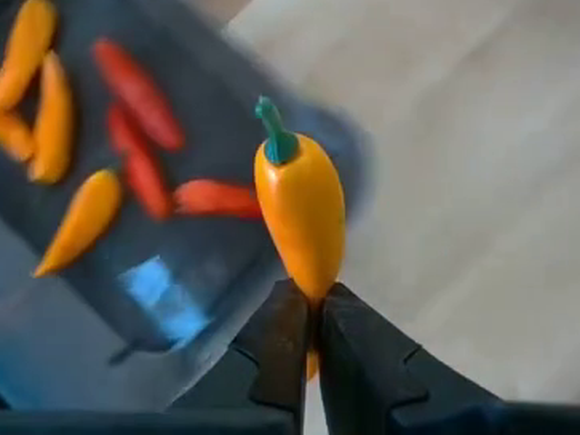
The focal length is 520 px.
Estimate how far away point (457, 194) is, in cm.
23.7
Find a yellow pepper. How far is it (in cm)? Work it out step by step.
Location: (29, 40)
Endpoints: (5, 49), (43, 62)
Size in the image = sqrt((43 - 5)^2 + (62 - 49)^2) = 40 px
Actual size ≈ 1.8 cm
Distance = focal length * actual size / size in the image = 520 * 1.8 / 40 = 23.4 cm
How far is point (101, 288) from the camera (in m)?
0.243
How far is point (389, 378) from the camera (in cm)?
6.6
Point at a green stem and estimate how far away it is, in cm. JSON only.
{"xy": [282, 152], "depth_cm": 9.8}
